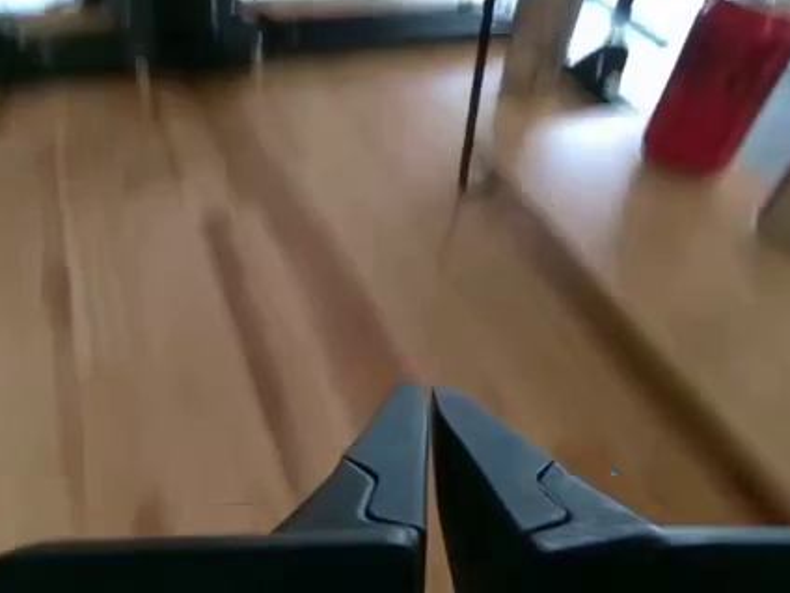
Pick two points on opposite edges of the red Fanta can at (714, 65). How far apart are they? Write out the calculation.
Real size ≈ 6.2 cm
Edges: (682, 49), (770, 93)
Size in the image = √((770 − 682)² + (93 − 49)²) = 98 px
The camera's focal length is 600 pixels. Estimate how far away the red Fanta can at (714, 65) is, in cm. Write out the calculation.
Depth = focal length × real size / size in the image = 600 × 6.2 / 98 = 38.0 cm
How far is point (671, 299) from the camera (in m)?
0.356
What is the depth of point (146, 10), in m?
0.548
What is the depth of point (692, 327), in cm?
34.2
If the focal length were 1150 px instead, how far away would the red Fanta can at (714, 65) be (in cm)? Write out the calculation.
Depth = focal length × real size / size in the image = 1150 × 6.2 / 98 = 72.8 cm
